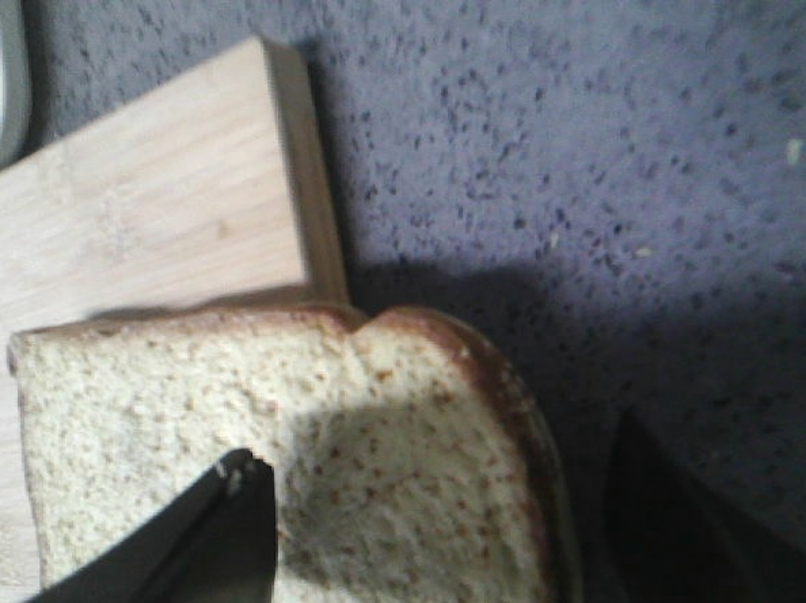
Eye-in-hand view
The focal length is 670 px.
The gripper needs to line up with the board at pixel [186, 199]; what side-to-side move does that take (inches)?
left 2.5 in
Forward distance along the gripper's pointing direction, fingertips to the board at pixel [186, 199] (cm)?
~7.2 cm
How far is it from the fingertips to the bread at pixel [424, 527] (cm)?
~0.8 cm
